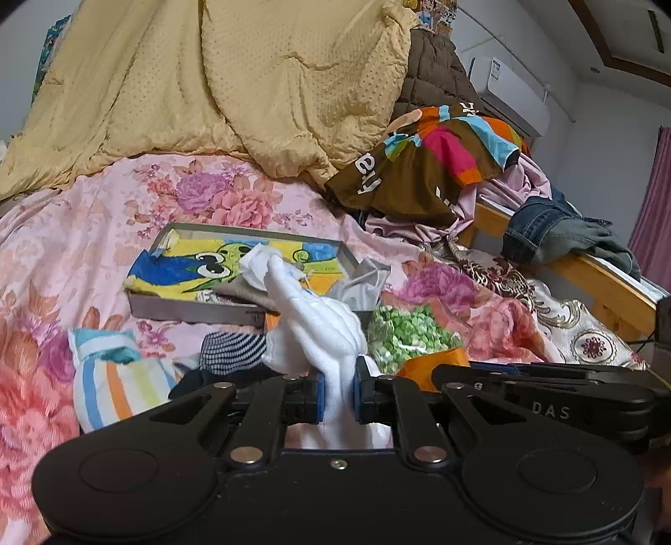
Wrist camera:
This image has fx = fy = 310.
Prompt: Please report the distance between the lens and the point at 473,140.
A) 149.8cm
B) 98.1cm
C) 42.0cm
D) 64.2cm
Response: D) 64.2cm

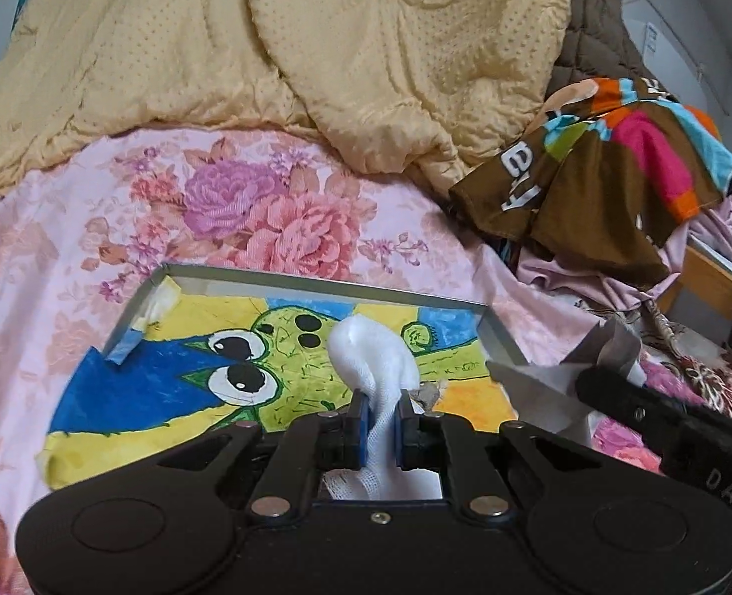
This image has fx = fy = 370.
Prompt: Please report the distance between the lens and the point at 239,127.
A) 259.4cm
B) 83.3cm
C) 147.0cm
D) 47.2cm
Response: D) 47.2cm

